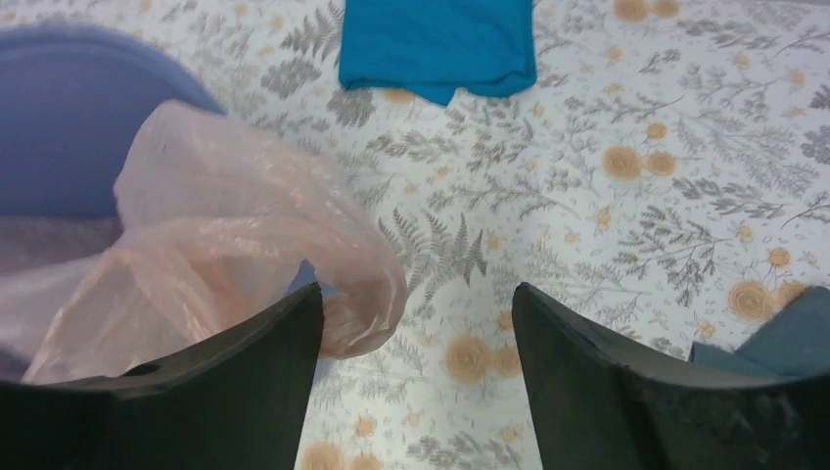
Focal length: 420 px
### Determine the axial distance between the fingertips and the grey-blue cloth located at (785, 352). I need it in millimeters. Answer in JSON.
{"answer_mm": 85}

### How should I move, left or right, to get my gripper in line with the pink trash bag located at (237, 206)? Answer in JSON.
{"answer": "left"}

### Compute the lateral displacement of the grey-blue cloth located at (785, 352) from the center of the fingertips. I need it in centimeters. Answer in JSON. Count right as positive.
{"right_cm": 34}

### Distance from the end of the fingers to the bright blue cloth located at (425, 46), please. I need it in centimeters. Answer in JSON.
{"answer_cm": 42}

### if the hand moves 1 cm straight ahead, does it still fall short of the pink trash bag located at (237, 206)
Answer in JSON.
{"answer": true}

